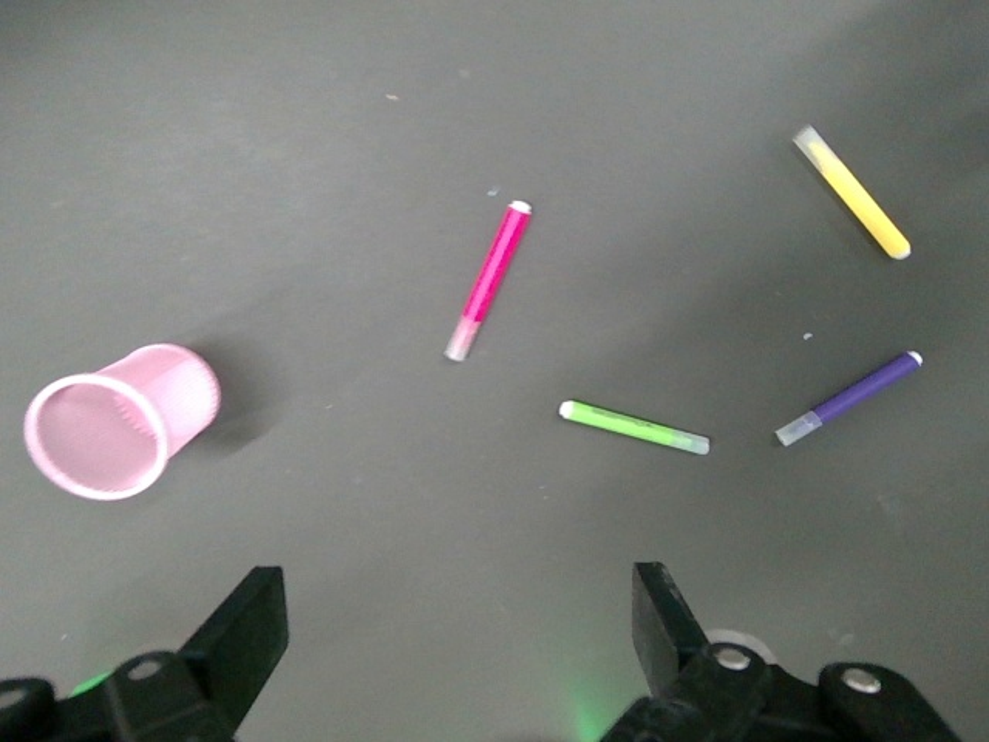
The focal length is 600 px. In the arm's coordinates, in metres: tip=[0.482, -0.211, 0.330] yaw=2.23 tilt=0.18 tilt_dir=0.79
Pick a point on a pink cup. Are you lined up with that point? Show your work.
Pink cup: pixel (104, 432)
Going straight down, the gripper lands at: (475, 343)
Offset right in the picture ~ -0.290 m
Offset up in the picture ~ -0.052 m
Picture right, in the arm's axes = (cos(yaw), sin(yaw)) = (cos(2.23), sin(2.23)) = (-0.612, 0.790)
Picture up, in the arm's axes = (-sin(yaw), cos(yaw)) = (-0.790, -0.612)
Move = offset right * picture right + offset up * picture up = -0.290 * (-0.612, 0.790) + (-0.052) * (-0.790, -0.612) = (0.219, -0.197) m
Target = tip + move = (0.482, -0.211) + (0.219, -0.197) = (0.701, -0.408) m
Distance to move = sqrt(0.219**2 + (-0.197)**2) = 0.295 m
Lined up (within 0.02 m)? 0.295 >= 0.02, so no
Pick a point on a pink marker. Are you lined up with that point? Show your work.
Pink marker: pixel (516, 215)
Going straight down, the gripper lands at: (475, 343)
Offset right in the picture ~ 0.036 m
Offset up in the picture ~ 0.101 m
Picture right, in the arm's axes = (cos(yaw), sin(yaw)) = (cos(2.23), sin(2.23)) = (-0.612, 0.790)
Picture up, in the arm's axes = (-sin(yaw), cos(yaw)) = (-0.790, -0.612)
Move = offset right * picture right + offset up * picture up = 0.036 * (-0.612, 0.790) + 0.101 * (-0.790, -0.612) = (-0.102, -0.033) m
Target = tip + move = (0.482, -0.211) + (-0.102, -0.033) = (0.380, -0.244) m
Distance to move = sqrt((-0.102)**2 + (-0.033)**2) = 0.107 m
Lined up (within 0.02 m)? 0.107 >= 0.02, so no
